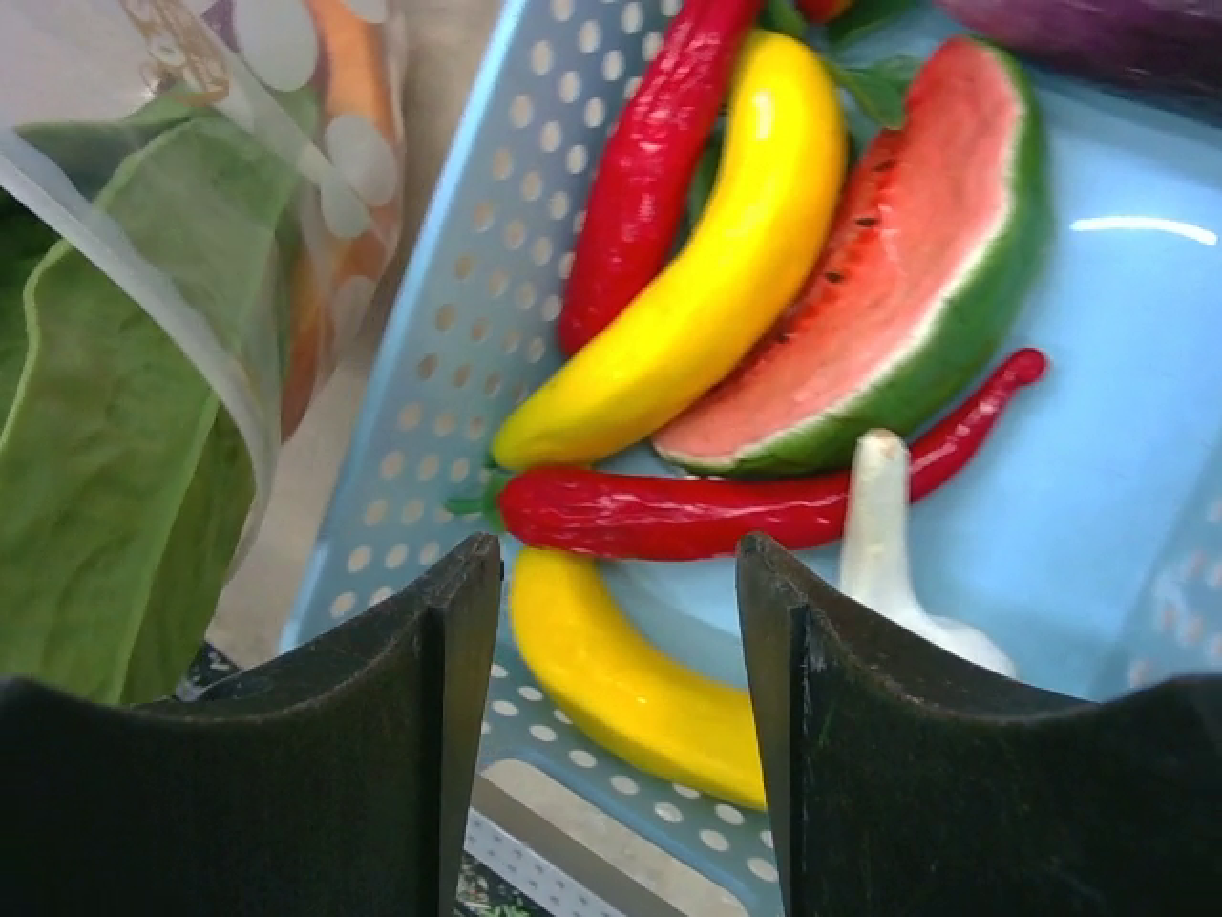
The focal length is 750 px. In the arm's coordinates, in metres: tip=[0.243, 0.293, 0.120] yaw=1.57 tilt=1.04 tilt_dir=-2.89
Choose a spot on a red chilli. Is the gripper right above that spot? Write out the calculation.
Red chilli: pixel (617, 516)
Where the gripper would land: (718, 543)
Gap right in the picture ≈ -0.029 m
Gap up in the picture ≈ 0.008 m
Picture right, in the arm's axes = (cos(yaw), sin(yaw)) = (cos(1.57), sin(1.57)) = (0.001, 1.000)
Picture up, in the arm's axes = (-sin(yaw), cos(yaw)) = (-1.000, 0.001)
Move = gap right × picture right + gap up × picture up = -0.029 × (0.001, 1.000) + 0.008 × (-1.000, 0.001) = (-0.008, -0.029) m
Goal = tip + move = (0.243, 0.293) + (-0.008, -0.029) = (0.235, 0.264) m
Length of the move = √((-0.008)² + (-0.029)²) = 0.030 m
Lined up (within 0.02 m)? 0.030 ≥ 0.02, so no
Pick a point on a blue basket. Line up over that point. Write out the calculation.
Blue basket: pixel (1083, 514)
Where the gripper would land: (718, 543)
Gap right in the picture ≈ 0.096 m
Gap up in the picture ≈ 0.007 m
Picture right, in the arm's axes = (cos(yaw), sin(yaw)) = (cos(1.57), sin(1.57)) = (0.001, 1.000)
Picture up, in the arm's axes = (-sin(yaw), cos(yaw)) = (-1.000, 0.001)
Move = gap right × picture right + gap up × picture up = 0.096 × (0.001, 1.000) + 0.007 × (-1.000, 0.001) = (-0.007, 0.096) m
Goal = tip + move = (0.243, 0.293) + (-0.007, 0.096) = (0.236, 0.389) m
Length of the move = √((-0.007)² + 0.096²) = 0.096 m
Lined up already (within 0.02 m)? 0.096 ≥ 0.02, so no
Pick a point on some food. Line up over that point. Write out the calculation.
Food: pixel (694, 323)
Where the gripper would land: (718, 543)
Gap right in the picture ≈ -0.003 m
Gap up in the picture ≈ 0.062 m
Picture right, in the arm's axes = (cos(yaw), sin(yaw)) = (cos(1.57), sin(1.57)) = (0.001, 1.000)
Picture up, in the arm's axes = (-sin(yaw), cos(yaw)) = (-1.000, 0.001)
Move = gap right × picture right + gap up × picture up = -0.003 × (0.001, 1.000) + 0.062 × (-1.000, 0.001) = (-0.062, -0.003) m
Goal = tip + move = (0.243, 0.293) + (-0.062, -0.003) = (0.181, 0.290) m
Length of the move = √((-0.062)² + (-0.003)²) = 0.062 m
Lined up already (within 0.02 m)? 0.062 ≥ 0.02, so no
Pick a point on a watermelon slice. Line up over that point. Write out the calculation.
Watermelon slice: pixel (909, 304)
Where the gripper would land: (718, 543)
Gap right in the picture ≈ 0.054 m
Gap up in the picture ≈ 0.060 m
Picture right, in the arm's axes = (cos(yaw), sin(yaw)) = (cos(1.57), sin(1.57)) = (0.001, 1.000)
Picture up, in the arm's axes = (-sin(yaw), cos(yaw)) = (-1.000, 0.001)
Move = gap right × picture right + gap up × picture up = 0.054 × (0.001, 1.000) + 0.060 × (-1.000, 0.001) = (-0.060, 0.054) m
Goal = tip + move = (0.243, 0.293) + (-0.060, 0.054) = (0.183, 0.347) m
Length of the move = √((-0.060)² + 0.054²) = 0.081 m
Lined up already (within 0.02 m)? 0.081 ≥ 0.02, so no
